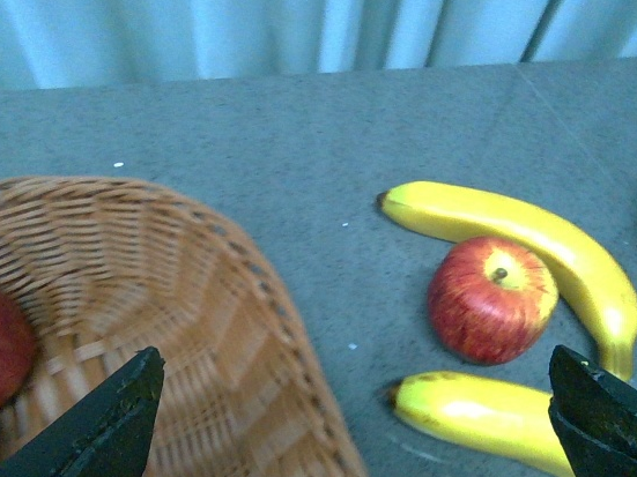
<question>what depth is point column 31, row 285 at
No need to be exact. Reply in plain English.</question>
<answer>Somewhere near 26cm.</answer>
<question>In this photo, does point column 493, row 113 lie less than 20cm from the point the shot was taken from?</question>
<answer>Nope</answer>
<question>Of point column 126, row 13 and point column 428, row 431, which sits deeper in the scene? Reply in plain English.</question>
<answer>The more distant is point column 126, row 13.</answer>
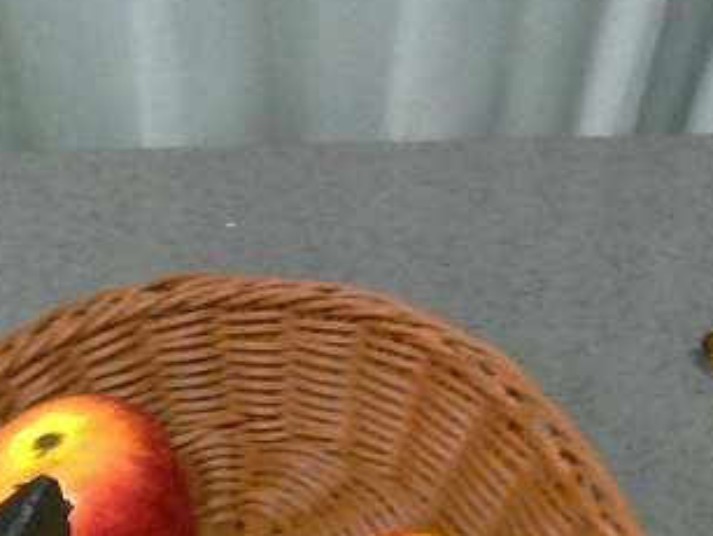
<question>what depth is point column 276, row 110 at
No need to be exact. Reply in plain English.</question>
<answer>Somewhere near 56cm.</answer>
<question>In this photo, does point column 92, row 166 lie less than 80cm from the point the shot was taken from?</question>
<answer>Yep</answer>
